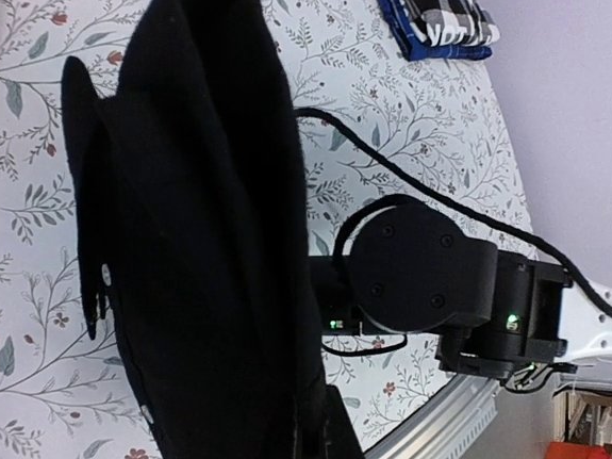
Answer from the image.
**Question:** depth of the spot at pixel (578, 4)
Reply in plain English.
**Answer:** The z-distance from the camera to the spot at pixel (578, 4) is 18.1 in.

**Question:** depth of the spot at pixel (275, 429)
Reply in plain English.
**Answer:** The z-distance from the camera to the spot at pixel (275, 429) is 2.8 in.

**Question:** depth of the spot at pixel (432, 281)
Reply in plain English.
**Answer:** The z-distance from the camera to the spot at pixel (432, 281) is 5.9 in.

**Question:** depth of the spot at pixel (520, 114)
Reply in plain English.
**Answer:** The z-distance from the camera to the spot at pixel (520, 114) is 25.3 in.

**Question:** depth of the spot at pixel (25, 310)
Reply in plain English.
**Answer:** The z-distance from the camera to the spot at pixel (25, 310) is 8.6 in.

